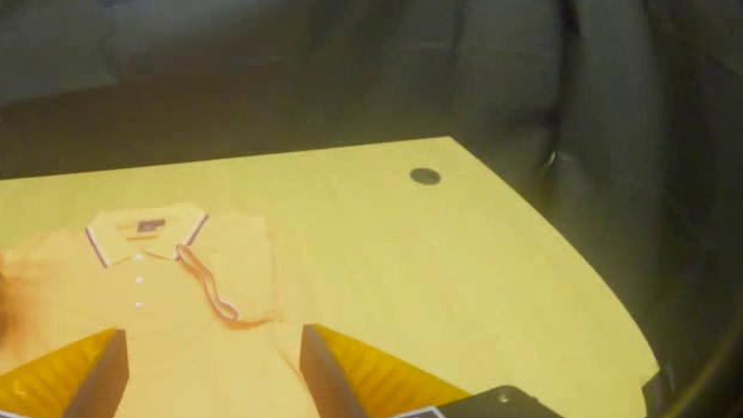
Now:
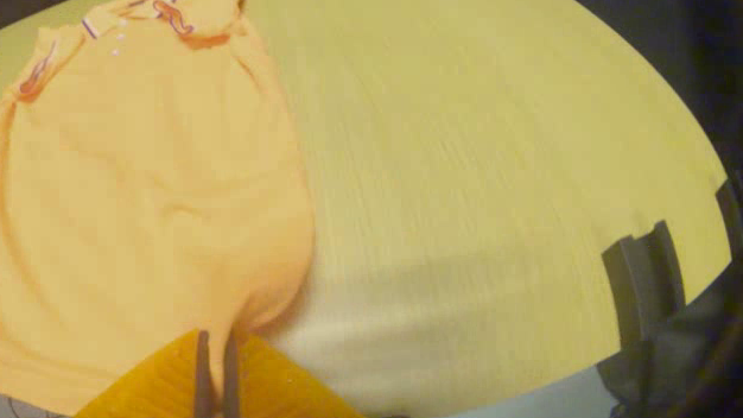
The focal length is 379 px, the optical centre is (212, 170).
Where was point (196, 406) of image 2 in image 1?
moved
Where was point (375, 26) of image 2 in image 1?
[400, 312]
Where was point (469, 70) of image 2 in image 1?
[474, 361]
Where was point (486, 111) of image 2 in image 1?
hidden
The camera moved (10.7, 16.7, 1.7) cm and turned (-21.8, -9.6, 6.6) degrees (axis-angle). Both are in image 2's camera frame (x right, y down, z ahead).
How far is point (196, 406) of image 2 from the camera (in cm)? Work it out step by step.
In image 1: it moved, so can't triangulate
Depth ≈ 8.7 cm
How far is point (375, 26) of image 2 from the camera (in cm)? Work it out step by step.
In image 1: (400, 312)
Lens distortion: too large to triangulate
Depth ≈ 31.4 cm
